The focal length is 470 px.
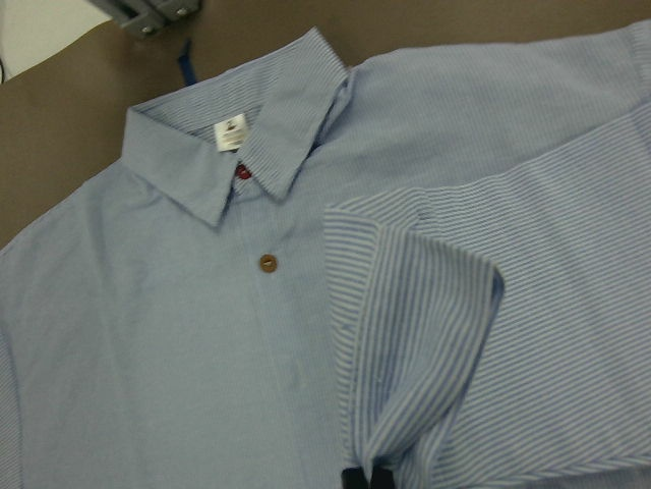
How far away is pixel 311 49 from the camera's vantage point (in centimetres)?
32.7

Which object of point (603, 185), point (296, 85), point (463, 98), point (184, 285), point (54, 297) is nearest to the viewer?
point (603, 185)

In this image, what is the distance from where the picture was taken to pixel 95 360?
37.3cm

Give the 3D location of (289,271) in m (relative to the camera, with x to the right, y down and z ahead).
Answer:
(-0.026, 0.020, 0.329)

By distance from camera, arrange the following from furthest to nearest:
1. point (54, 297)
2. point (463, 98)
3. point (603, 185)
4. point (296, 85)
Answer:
point (54, 297) → point (296, 85) → point (463, 98) → point (603, 185)

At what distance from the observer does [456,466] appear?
0.271m

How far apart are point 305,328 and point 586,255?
179mm

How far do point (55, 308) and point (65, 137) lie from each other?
145 millimetres

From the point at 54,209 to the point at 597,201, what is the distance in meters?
0.409

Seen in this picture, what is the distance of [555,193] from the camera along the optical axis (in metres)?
0.281

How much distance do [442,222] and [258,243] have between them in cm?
13.0

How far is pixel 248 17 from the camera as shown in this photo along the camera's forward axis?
1.171ft

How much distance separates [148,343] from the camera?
0.358 metres

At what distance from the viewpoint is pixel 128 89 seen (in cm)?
38.5

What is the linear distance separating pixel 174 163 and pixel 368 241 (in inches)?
9.38

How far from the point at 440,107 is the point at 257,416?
0.789 feet

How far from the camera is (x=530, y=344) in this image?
0.912 feet

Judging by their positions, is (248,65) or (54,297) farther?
(54,297)

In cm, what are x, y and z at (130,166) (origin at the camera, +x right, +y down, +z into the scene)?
(-15.6, -6.1, 37.3)

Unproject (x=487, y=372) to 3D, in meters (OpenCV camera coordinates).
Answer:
(0.097, 0.078, 0.282)

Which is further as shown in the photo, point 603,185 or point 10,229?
point 10,229

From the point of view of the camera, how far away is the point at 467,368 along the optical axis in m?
0.158

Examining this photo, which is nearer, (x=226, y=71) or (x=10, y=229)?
(x=226, y=71)
